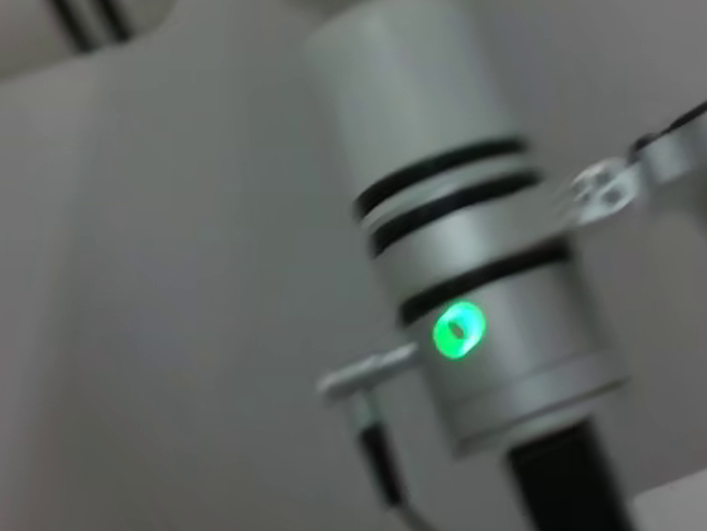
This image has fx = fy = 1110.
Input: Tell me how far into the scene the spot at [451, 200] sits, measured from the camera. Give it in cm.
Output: Depth: 41.5 centimetres.
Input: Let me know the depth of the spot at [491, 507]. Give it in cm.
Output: It's roughly 95.1 centimetres from the lens.
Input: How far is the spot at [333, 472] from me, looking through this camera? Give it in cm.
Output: Its depth is about 102.2 centimetres.
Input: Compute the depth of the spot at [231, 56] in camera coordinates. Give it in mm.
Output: Close to 899 millimetres.
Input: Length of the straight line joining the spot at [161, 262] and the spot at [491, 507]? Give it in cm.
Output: Looks like 35.3 centimetres.
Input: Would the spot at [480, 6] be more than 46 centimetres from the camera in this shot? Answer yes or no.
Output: yes
